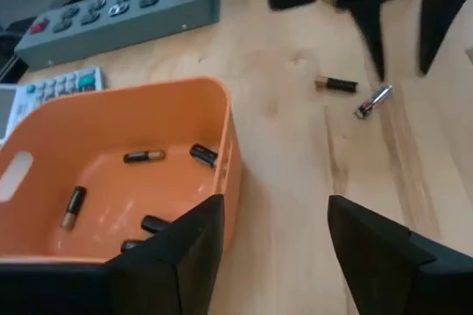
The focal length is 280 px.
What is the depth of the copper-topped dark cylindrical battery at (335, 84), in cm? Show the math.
Actual size ≈ 4.5 cm
Opposite edges: (315, 81), (355, 88)
Size in the image = √((355 − 315)² + (88 − 81)²) = 41 px
Depth = focal length × actual size / size in the image = 280 × 4.5 / 41 = 30.7 cm
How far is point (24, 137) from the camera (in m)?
0.253
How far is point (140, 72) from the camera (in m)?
0.406
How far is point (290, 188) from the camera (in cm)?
24.6
